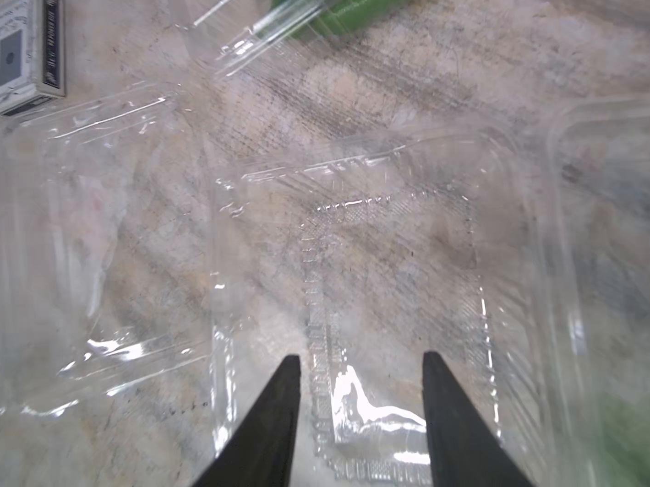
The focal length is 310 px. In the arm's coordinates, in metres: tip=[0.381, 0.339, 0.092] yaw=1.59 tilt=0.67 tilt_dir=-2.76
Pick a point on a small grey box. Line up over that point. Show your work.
Small grey box: at (26, 48)
Going straight down, the gripper lands at: (400, 324)
Gap right in the picture ~ -0.304 m
Gap up in the picture ~ 0.190 m
Picture right, in the arm's axes = (cos(yaw), sin(yaw)) = (cos(1.59), sin(1.59)) = (-0.019, 1.000)
Picture up, in the arm's axes = (-sin(yaw), cos(yaw)) = (-1.000, -0.019)
Move = gap right * picture right + gap up * picture up = -0.304 * (-0.019, 1.000) + 0.190 * (-1.000, -0.019) = (-0.184, -0.308) m
Goal = tip + move = (0.381, 0.339) + (-0.184, -0.308) = (0.197, 0.031) m
Length of the move = sqrt((-0.184)**2 + (-0.308)**2) = 0.359 m
Already lined up (within 0.02 m)? 0.359 >= 0.02, so no
